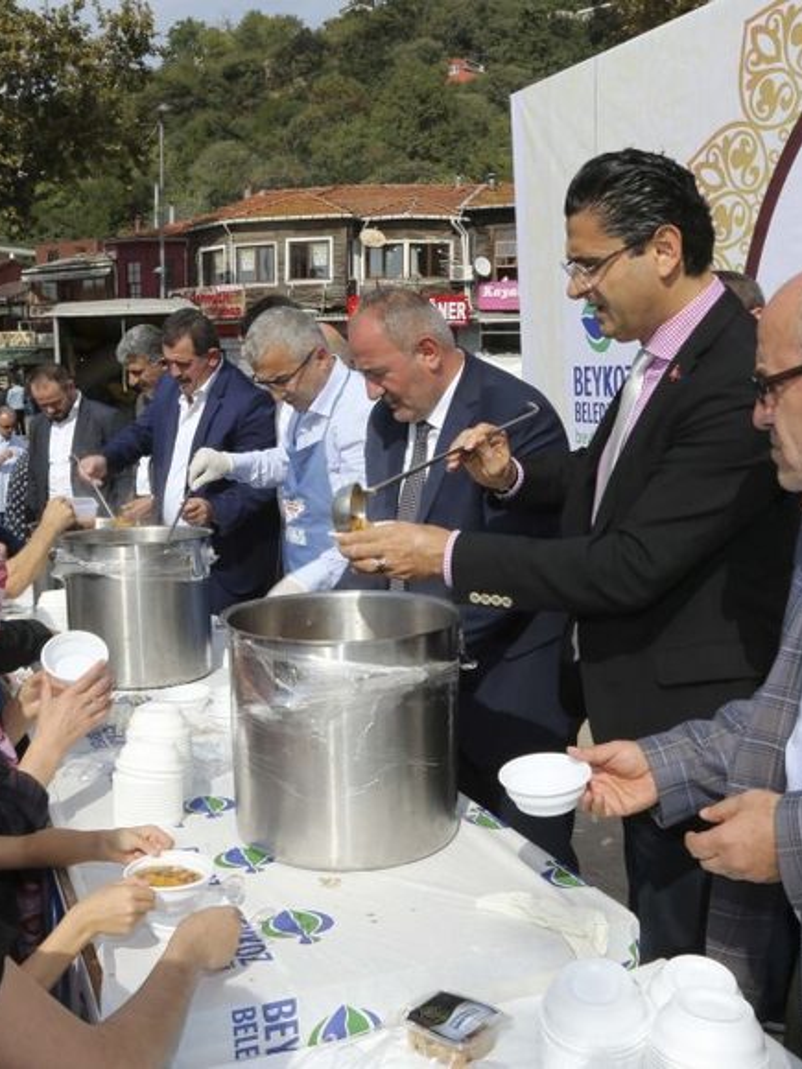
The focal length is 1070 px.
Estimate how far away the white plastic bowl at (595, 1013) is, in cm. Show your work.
Endpoints: (540, 1013), (650, 1013)
True span ~ 11.5 cm
Span in the image = 650 - 540 = 110 px
Depth = focal length * true span / span in the image = 1070 * 11.5 / 110 = 111.9 cm
